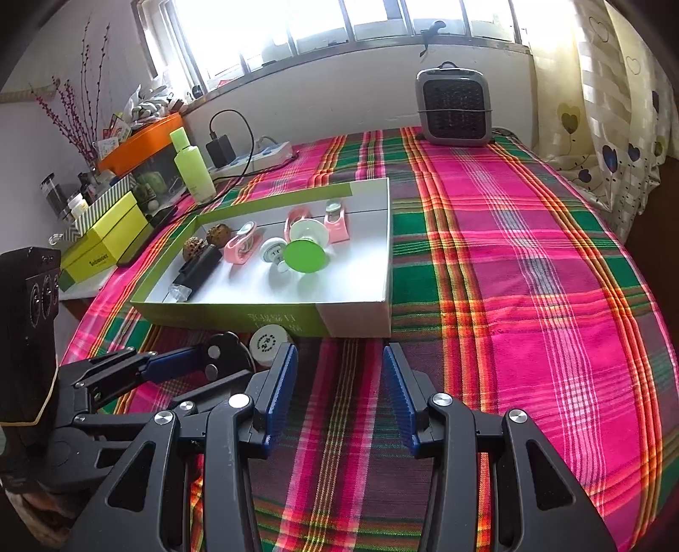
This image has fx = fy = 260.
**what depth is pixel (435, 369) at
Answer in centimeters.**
~13.5 cm.

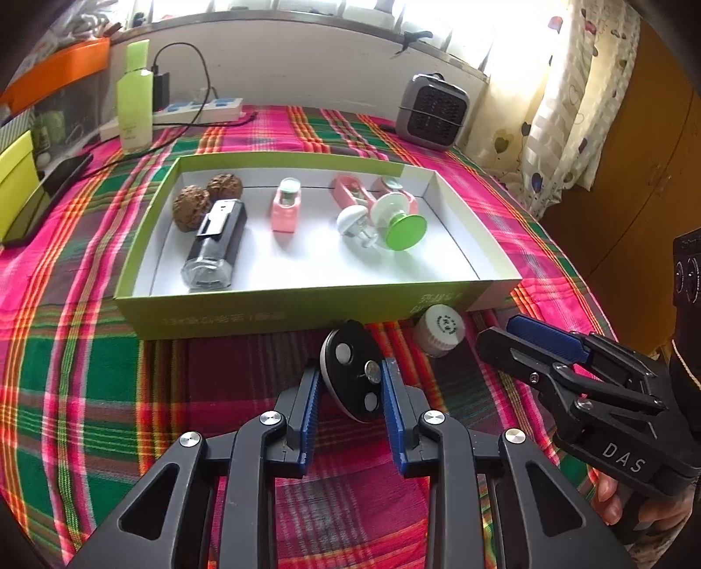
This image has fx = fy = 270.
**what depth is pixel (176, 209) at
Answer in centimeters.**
~14.6 cm.

